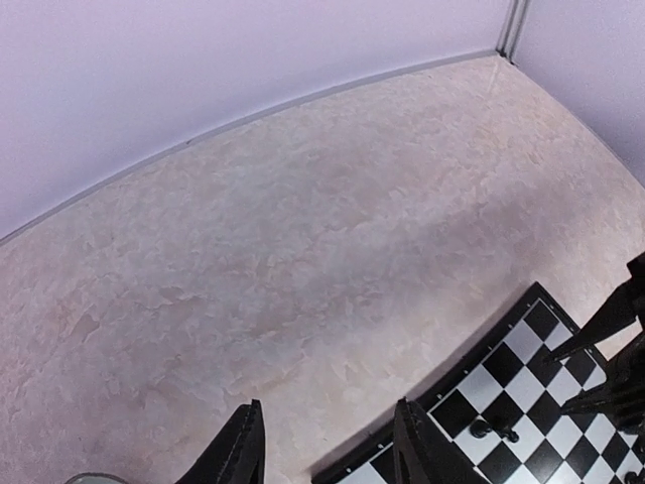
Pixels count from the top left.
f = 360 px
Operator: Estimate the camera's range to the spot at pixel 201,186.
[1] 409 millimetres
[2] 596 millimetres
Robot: 1
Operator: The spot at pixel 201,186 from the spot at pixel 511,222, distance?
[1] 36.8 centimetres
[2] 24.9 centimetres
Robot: 1
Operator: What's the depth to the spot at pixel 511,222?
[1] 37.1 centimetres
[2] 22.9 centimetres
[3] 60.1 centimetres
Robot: 1
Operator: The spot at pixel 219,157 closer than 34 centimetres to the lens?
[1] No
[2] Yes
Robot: 1
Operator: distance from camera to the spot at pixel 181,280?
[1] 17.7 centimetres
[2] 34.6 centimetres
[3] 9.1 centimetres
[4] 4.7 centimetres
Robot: 2
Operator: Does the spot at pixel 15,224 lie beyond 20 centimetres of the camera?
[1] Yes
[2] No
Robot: 1
